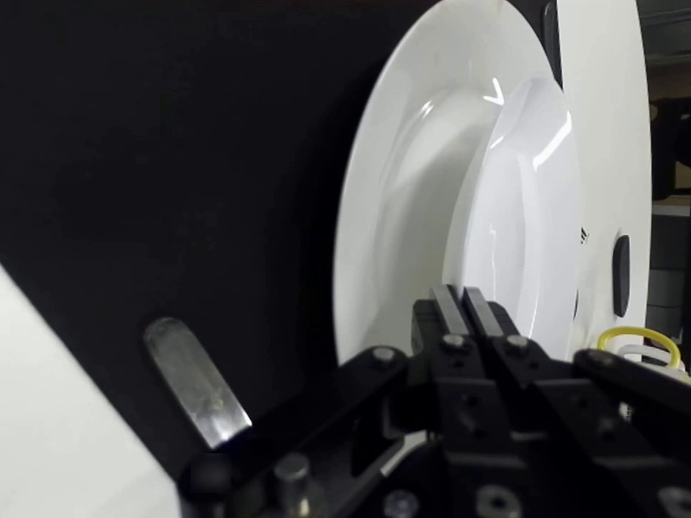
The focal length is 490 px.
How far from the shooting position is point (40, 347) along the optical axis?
0.12m

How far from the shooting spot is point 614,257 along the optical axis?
0.59 m

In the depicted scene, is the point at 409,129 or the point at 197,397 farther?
the point at 409,129

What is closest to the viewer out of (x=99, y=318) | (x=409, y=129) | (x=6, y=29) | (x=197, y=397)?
(x=6, y=29)

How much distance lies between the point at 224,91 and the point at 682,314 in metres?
2.65

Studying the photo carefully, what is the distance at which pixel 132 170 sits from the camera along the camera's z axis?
0.420 feet

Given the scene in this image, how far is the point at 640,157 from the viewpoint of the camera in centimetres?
65.2

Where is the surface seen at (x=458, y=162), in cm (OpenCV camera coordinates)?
(5.6, -4.7, 24.0)

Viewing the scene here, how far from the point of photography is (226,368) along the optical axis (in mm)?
158

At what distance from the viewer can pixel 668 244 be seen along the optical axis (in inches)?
90.67

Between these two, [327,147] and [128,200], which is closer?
[128,200]

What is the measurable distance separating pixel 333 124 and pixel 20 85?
0.10 metres

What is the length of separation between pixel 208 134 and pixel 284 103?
1.27 inches

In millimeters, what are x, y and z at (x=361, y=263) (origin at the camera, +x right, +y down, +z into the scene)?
(6, 2, 174)

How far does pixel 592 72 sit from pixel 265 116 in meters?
0.39

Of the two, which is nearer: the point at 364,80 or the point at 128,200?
the point at 128,200

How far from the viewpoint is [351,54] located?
0.19 meters

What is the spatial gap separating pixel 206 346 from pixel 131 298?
0.096 ft

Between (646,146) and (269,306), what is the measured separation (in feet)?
2.30

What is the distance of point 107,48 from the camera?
0.12 meters

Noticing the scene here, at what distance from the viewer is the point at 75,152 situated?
0.12 m

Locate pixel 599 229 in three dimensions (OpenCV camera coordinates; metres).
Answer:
(0.269, -0.031, 0.515)

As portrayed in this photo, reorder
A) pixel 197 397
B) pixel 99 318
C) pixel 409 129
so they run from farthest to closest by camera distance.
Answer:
1. pixel 409 129
2. pixel 197 397
3. pixel 99 318
